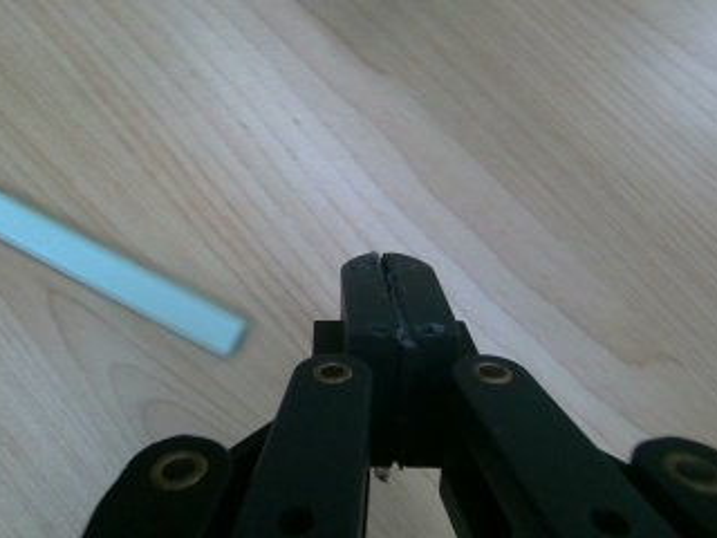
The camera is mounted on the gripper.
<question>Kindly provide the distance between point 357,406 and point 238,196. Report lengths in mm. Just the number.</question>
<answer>108</answer>
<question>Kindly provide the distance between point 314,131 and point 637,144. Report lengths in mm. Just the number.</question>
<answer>111</answer>
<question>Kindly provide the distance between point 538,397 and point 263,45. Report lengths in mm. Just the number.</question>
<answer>147</answer>
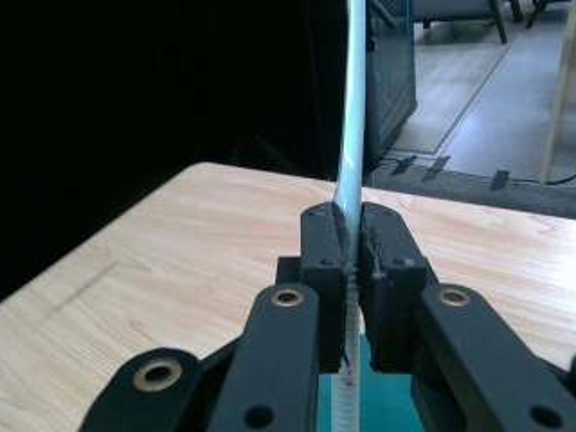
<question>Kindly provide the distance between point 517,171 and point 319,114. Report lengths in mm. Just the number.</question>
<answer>816</answer>
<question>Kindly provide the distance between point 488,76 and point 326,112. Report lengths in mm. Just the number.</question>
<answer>1452</answer>
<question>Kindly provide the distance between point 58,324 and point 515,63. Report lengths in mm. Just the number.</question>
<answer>2755</answer>
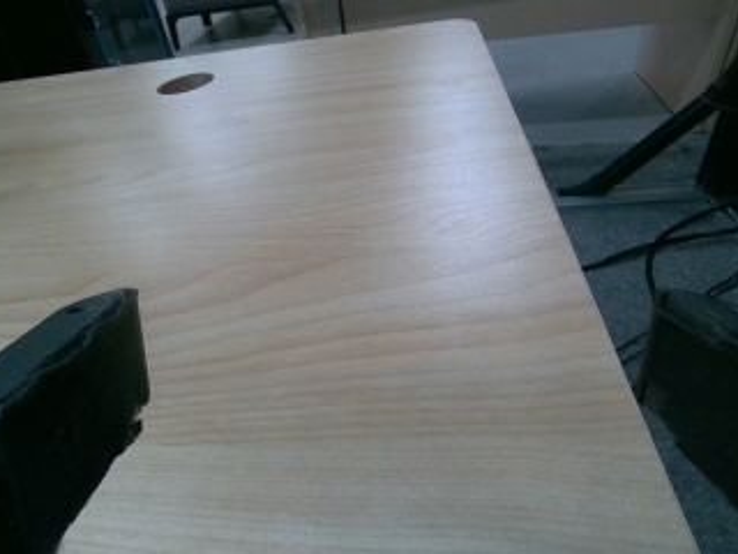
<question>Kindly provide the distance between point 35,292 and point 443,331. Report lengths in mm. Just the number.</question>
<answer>179</answer>
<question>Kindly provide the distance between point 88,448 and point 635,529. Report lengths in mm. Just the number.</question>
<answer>116</answer>
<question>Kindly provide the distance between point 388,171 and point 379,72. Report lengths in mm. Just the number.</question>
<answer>156</answer>
